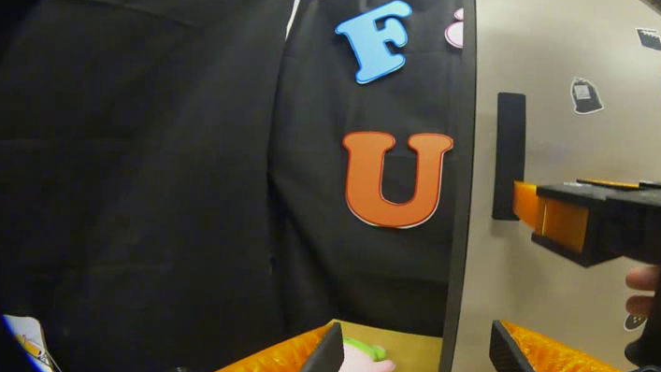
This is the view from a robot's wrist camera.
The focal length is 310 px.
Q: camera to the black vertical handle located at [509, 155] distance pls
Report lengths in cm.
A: 27.0
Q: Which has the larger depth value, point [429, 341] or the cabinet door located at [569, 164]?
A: point [429, 341]
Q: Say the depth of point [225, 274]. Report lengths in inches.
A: 32.3
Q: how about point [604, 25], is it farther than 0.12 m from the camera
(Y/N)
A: Y
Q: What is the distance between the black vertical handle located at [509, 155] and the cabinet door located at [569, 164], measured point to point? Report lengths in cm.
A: 7.4
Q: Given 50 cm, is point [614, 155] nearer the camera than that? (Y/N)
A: Y
